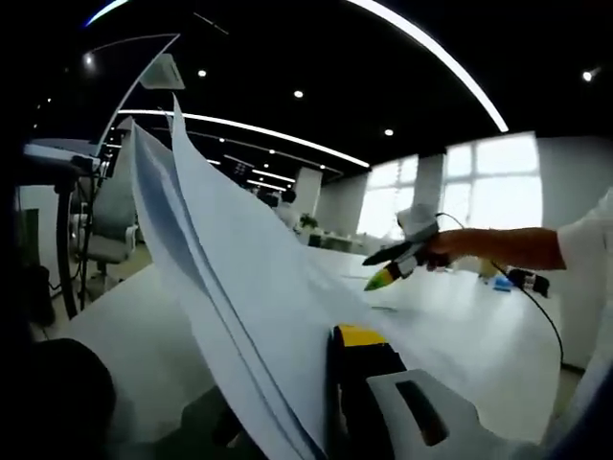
**Question:** What's nearer the camera in this picture, point (406, 316) or point (388, 130)?
**Answer:** Point (406, 316).

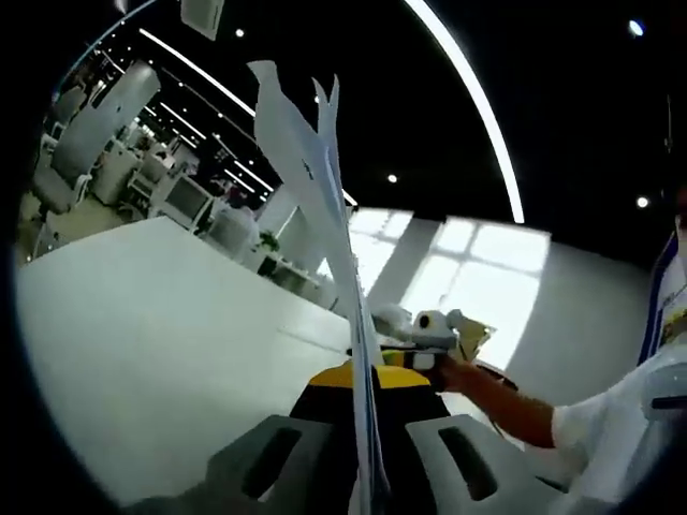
**Question:** What's nearer the camera in this picture, point (425, 321) or point (229, 400)?
**Answer:** Point (229, 400).

